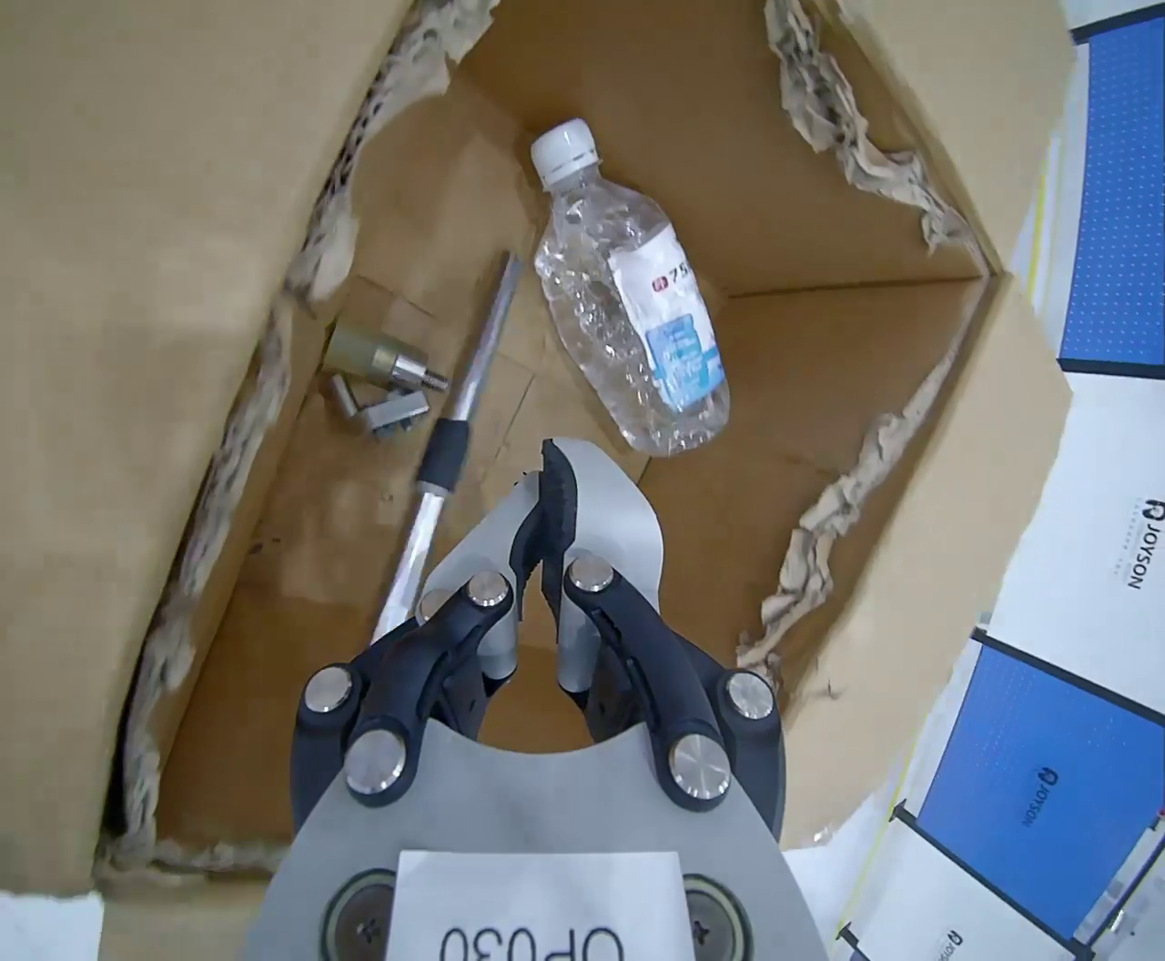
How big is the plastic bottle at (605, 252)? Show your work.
Physical size ≈ 17.7 cm
Endpoints: (555, 127), (685, 450)
Size in pixels = sqrt((685 - 555)^2 + (450 - 127)^2) = 348 px
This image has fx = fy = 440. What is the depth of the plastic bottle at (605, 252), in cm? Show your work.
Distance = focal length * physical size / size in pixels = 440 * 17.7 / 348 = 22.4 cm
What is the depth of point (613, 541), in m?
0.092
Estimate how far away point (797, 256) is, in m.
0.218
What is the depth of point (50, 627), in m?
0.086
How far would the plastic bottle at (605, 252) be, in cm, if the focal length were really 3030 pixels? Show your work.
Distance = focal length * physical size / size in pixels = 3030 * 17.7 / 348 = 154.1 cm
